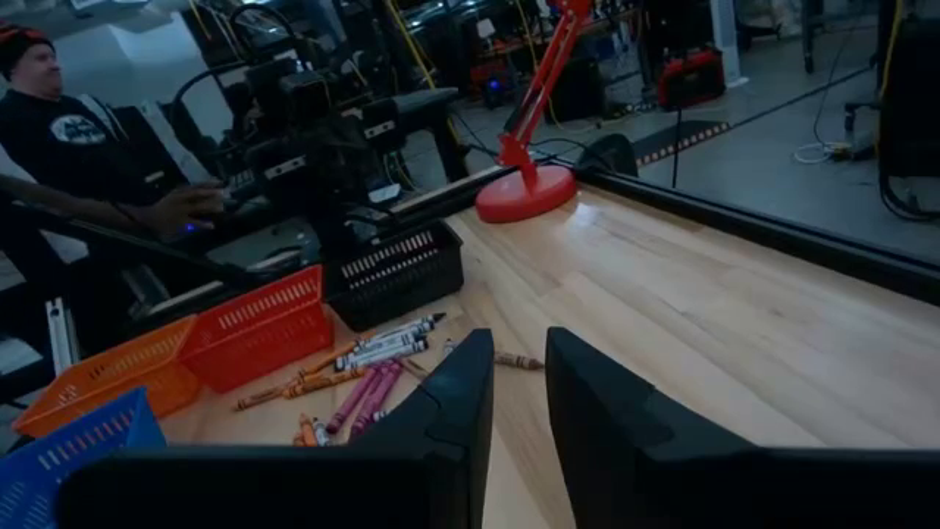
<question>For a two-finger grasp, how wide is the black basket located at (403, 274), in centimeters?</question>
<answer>~14 centimeters</answer>
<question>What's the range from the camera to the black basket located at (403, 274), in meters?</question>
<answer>~0.50 meters</answer>
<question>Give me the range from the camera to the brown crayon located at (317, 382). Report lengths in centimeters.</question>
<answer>~44 centimeters</answer>
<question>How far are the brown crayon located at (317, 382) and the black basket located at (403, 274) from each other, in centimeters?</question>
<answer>~14 centimeters</answer>
